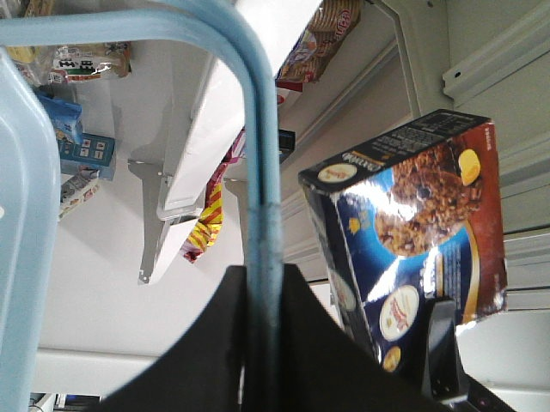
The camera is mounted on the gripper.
How far are the spot at x=105, y=202 and the spot at x=142, y=129 from each other in mm? Leave out the unit. 344
At what distance from the camera does the spot at x=273, y=143 appear in mm? Leave out the unit. 103
Does the spot at x=108, y=88 sit beyond the 460mm mark from the camera? Return a boolean. True
Tell me by how much the spot at x=105, y=202 is farther from the camera than the spot at x=525, y=27. Use mm. Leave out the unit. 851
camera to the spot at x=471, y=384 distance pls
Use mm. Leave out the unit. 374
If I drew a straight line from the spot at x=108, y=88 to the spot at x=101, y=242, how long would it be in mm? Leave out the unit. 573
In terms of distance to the camera, which is greater: the spot at x=101, y=242 or the spot at x=142, y=129? spot at x=101, y=242
